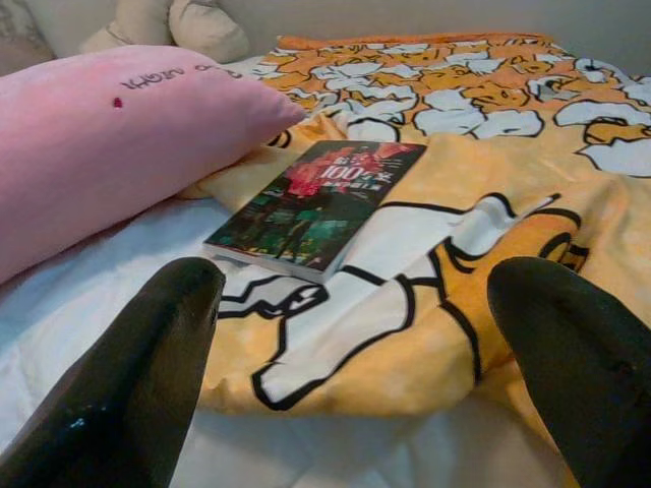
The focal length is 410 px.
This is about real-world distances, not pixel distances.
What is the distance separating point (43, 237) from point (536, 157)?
1.353 feet

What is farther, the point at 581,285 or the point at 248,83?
the point at 248,83

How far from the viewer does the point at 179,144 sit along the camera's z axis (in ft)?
1.219

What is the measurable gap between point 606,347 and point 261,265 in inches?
11.18

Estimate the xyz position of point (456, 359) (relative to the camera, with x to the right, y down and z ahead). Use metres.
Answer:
(0.059, 0.054, 0.190)

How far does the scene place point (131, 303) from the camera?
76 millimetres

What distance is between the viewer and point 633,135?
50.8cm

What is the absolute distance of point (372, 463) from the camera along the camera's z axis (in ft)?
0.794

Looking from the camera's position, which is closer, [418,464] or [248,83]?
[418,464]

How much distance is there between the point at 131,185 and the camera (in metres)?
0.364

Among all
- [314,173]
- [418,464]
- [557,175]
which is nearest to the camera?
[418,464]

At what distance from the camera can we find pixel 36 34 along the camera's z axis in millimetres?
1280

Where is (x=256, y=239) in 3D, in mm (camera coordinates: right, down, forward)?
(-59, -1, 358)

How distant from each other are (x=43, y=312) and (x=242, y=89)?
10.17 inches

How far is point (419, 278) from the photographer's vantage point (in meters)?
0.247

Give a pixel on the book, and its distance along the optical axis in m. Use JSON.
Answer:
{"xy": [314, 198], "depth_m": 0.388}

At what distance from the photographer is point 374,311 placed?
24.1cm

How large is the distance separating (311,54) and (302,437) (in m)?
1.048
